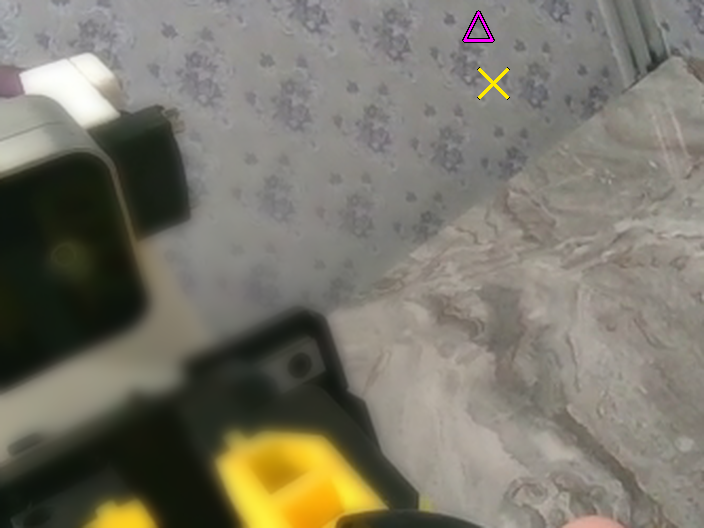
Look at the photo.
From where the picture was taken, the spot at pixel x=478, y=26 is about 81.5 centimetres away.
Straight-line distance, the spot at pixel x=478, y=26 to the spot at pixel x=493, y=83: 5.9 centimetres.
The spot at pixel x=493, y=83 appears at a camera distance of 84.2 centimetres.
